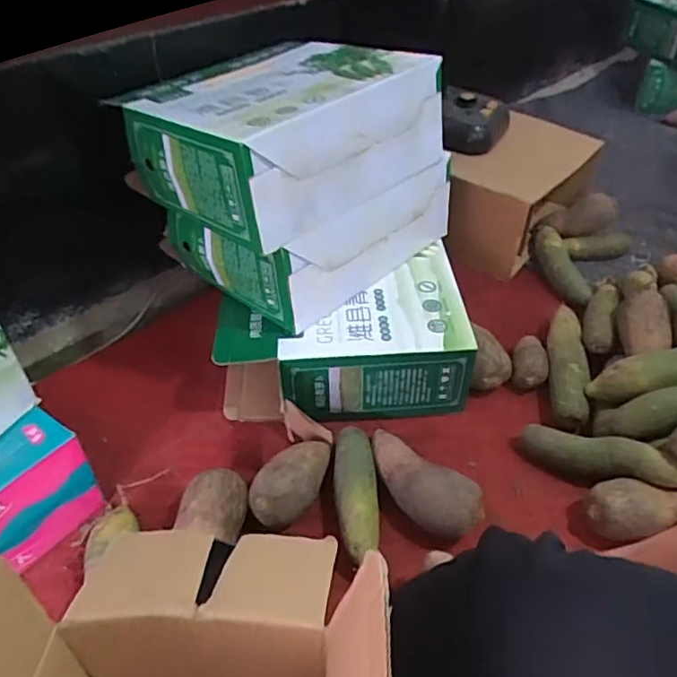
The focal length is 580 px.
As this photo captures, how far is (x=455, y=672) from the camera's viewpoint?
245mm

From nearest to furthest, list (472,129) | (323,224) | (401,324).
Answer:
(323,224), (401,324), (472,129)

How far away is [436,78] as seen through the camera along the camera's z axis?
2.660 feet

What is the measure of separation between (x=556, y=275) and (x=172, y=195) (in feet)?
2.326

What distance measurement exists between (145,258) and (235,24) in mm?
466

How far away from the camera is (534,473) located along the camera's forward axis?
2.660 ft

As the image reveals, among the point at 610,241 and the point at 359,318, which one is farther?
the point at 610,241

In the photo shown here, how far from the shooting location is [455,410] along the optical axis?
867 millimetres

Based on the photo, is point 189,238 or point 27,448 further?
point 189,238

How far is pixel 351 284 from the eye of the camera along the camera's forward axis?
885mm

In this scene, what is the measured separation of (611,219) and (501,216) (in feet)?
0.944

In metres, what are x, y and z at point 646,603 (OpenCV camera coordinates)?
(0.129, 0.111, 0.243)

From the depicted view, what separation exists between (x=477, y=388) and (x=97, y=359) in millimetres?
623

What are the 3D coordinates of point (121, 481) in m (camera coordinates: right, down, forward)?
(-0.296, 0.195, 0.794)

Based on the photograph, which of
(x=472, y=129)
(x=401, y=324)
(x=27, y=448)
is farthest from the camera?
(x=472, y=129)

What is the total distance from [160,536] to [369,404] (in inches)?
19.84

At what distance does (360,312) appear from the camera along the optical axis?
854mm

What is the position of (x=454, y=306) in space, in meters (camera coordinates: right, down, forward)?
(0.171, -0.048, 0.859)

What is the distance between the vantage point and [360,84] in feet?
2.403

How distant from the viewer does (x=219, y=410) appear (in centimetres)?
86.9

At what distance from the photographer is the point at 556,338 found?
3.078 feet

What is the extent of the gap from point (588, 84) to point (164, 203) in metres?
1.652

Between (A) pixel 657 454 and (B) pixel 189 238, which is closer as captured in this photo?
(A) pixel 657 454
